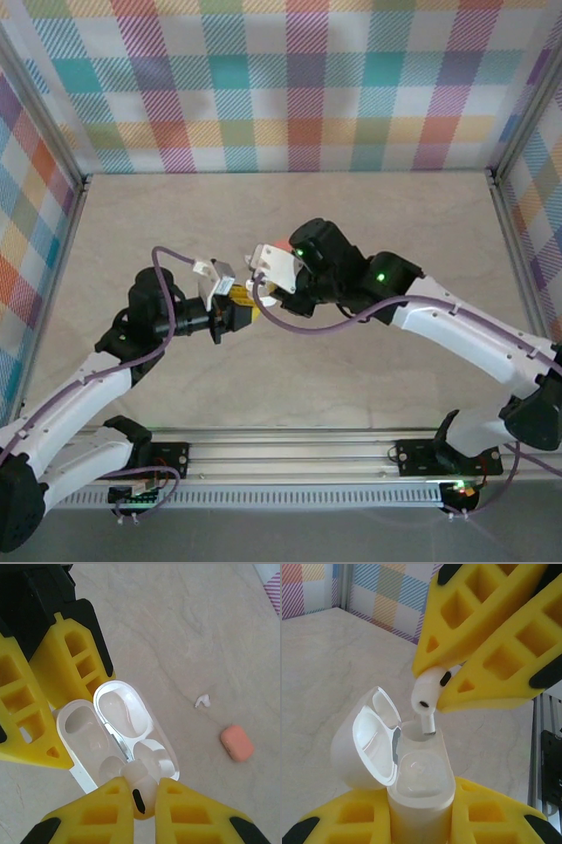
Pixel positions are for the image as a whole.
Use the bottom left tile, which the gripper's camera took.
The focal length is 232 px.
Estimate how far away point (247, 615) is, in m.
0.525
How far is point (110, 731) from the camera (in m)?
0.110
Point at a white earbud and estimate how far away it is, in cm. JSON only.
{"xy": [140, 783], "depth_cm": 8.6}
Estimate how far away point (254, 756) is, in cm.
41.6
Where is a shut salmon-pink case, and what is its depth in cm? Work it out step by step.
Location: (236, 743)
Opposite edges: (226, 727), (246, 758)
Apparent size = sqrt((246 - 226)**2 + (758 - 727)**2) = 37 px
Physical size ~ 6.1 cm
Depth = focal length * physical size / apparent size = 232 * 6.1 / 37 = 38.2 cm
